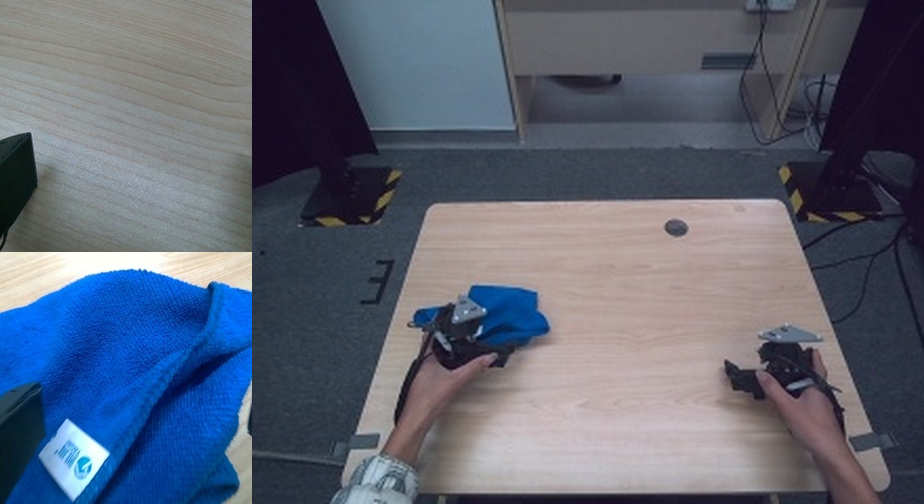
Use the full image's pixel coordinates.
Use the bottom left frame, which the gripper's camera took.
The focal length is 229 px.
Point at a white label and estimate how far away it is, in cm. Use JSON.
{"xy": [73, 459], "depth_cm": 8.8}
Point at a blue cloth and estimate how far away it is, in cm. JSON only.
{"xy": [119, 373], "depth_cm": 10.6}
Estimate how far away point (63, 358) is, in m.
0.107
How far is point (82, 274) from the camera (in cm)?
18.7
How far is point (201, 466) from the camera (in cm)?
7.5
